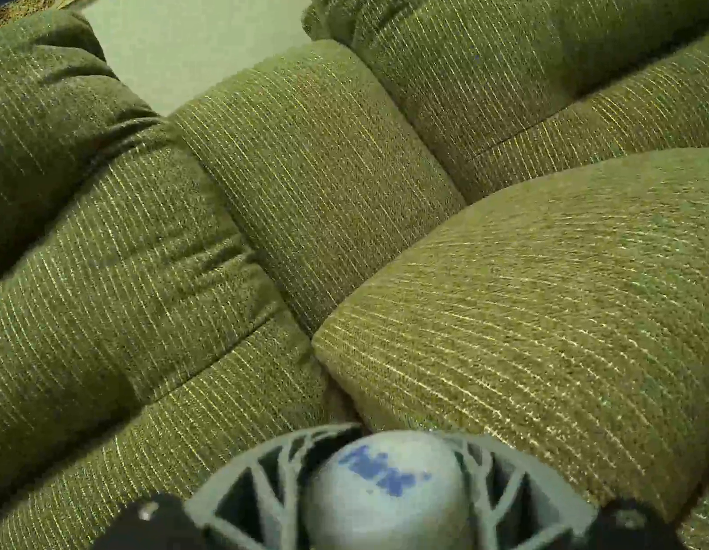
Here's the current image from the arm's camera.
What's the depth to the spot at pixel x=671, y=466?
Roughly 0.147 metres.

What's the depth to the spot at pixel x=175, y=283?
Roughly 0.403 metres.

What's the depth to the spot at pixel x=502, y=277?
Roughly 0.254 metres.

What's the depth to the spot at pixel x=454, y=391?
Roughly 0.201 metres.

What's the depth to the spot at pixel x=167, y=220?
Roughly 0.424 metres.

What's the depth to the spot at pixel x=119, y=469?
Roughly 0.361 metres.

